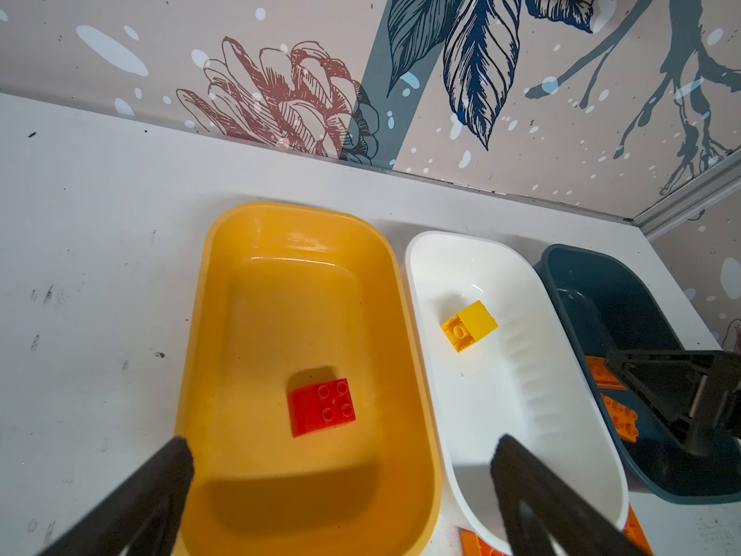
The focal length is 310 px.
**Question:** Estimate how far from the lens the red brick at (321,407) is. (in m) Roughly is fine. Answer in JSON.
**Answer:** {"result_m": 0.24}

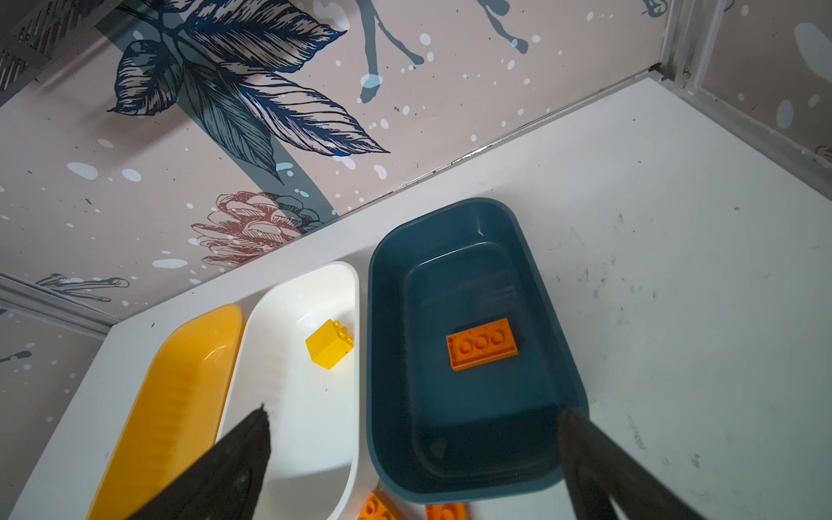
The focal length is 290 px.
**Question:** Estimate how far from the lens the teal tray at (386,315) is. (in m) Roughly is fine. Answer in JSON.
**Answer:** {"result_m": 0.32}

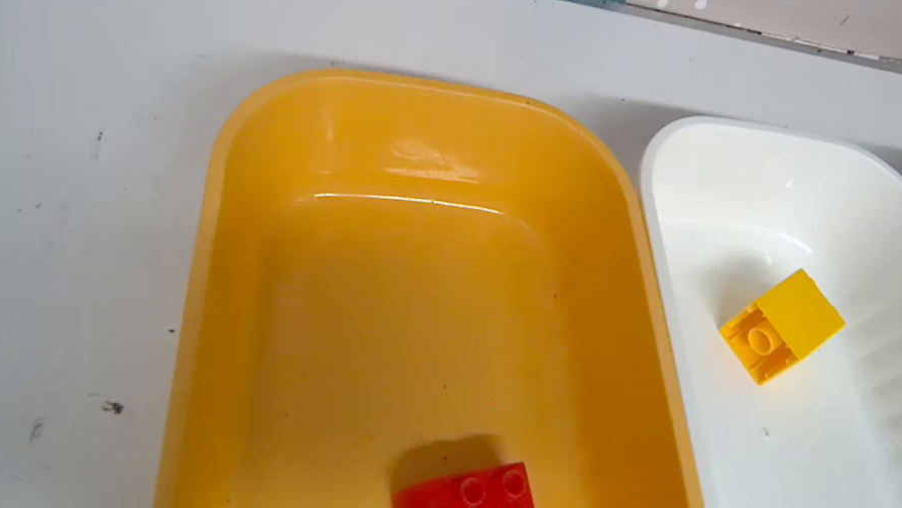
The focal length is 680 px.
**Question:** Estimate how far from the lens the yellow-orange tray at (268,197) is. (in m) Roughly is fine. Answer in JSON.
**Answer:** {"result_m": 0.28}

